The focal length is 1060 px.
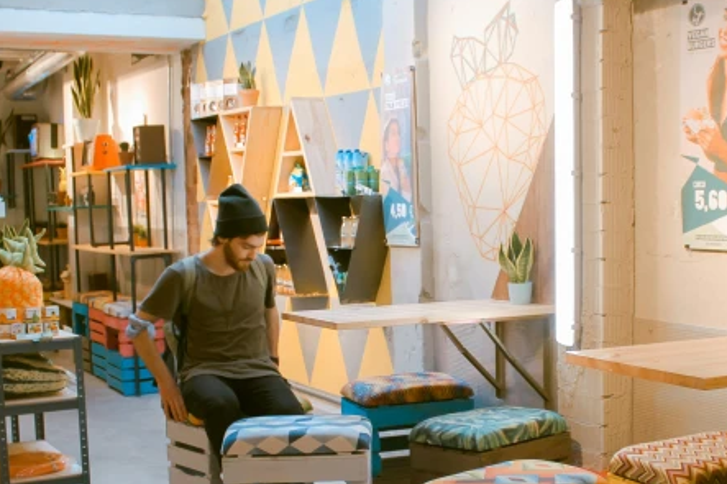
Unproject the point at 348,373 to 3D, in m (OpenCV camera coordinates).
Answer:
(-0.09, 0.83, 6.64)

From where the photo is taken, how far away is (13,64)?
13.4 m

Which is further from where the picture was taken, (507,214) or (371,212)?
(371,212)

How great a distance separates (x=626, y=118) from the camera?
428 cm

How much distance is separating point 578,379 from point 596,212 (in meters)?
0.74

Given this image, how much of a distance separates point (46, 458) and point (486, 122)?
2.62 meters

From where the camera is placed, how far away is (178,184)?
905cm

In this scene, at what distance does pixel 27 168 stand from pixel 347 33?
807 cm

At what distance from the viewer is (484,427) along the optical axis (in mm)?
3997

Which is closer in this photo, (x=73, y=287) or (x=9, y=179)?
(x=73, y=287)

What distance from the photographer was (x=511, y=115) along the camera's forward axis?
16.3ft

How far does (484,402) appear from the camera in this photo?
17.3 feet

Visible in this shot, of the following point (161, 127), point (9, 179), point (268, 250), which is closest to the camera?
point (268, 250)

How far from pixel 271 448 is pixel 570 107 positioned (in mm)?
1805

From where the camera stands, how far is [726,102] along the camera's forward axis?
385cm

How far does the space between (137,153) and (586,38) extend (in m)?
5.34

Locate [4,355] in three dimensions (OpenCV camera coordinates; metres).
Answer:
(-1.63, 0.52, 4.94)

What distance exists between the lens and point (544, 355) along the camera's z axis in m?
4.84

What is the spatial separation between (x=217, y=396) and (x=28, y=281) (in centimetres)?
144

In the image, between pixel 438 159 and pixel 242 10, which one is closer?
pixel 438 159

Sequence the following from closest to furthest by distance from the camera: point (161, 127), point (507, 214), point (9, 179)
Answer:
point (507, 214) → point (161, 127) → point (9, 179)

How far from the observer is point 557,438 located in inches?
162

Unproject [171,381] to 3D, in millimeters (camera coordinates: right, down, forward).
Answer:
(-748, 548, 4191)
